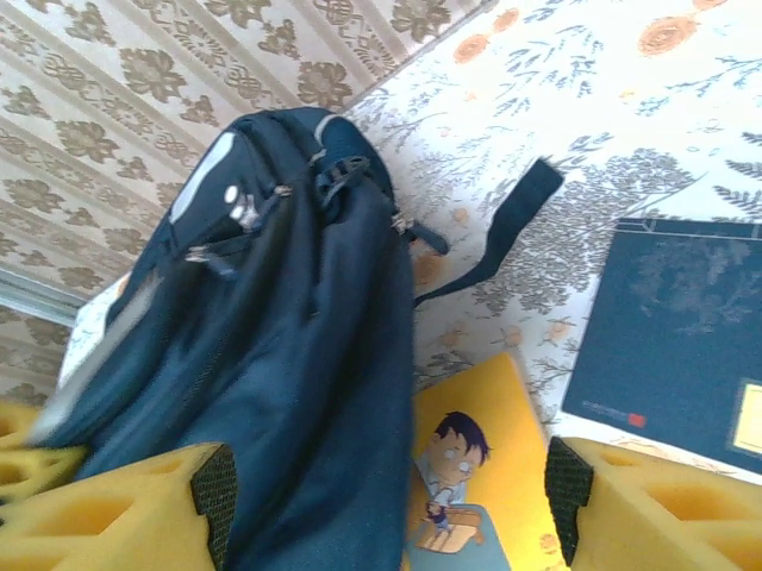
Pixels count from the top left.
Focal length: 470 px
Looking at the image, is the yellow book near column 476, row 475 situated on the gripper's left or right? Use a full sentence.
To bring the tool in line with the yellow book near column 476, row 475, nudge it right.
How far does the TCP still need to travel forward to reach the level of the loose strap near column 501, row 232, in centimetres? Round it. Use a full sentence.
Looking down the gripper's axis, the fingertips are behind the loose strap near column 501, row 232 by 26 cm.
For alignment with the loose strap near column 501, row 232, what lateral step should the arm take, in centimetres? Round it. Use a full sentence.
Seen from the wrist camera, the loose strap near column 501, row 232 is offset from the fingertips by 9 cm right.
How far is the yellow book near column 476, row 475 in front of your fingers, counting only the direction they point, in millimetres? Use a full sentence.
Only counting the approach direction, the yellow book near column 476, row 475 is forward of the fingertip plane by 127 mm.
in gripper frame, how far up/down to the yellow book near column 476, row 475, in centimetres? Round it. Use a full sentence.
For the arm to point straight at the yellow book near column 476, row 475, its up/down shift in the gripper frame is 14 cm down.
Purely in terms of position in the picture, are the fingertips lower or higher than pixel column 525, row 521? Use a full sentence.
In the picture, the fingertips appear higher than pixel column 525, row 521.
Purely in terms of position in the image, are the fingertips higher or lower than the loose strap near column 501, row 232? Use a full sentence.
The fingertips are lower in the image.
